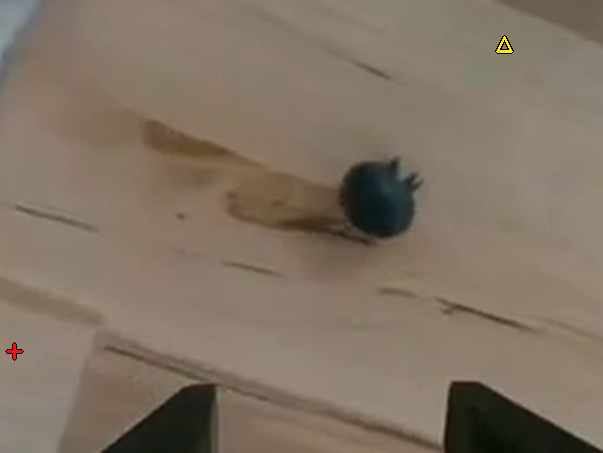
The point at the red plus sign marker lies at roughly one hundred eighty millimetres from the camera.
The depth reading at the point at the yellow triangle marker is one hundred fifty-five millimetres.
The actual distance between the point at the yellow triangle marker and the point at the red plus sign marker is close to one hundred twenty millimetres.
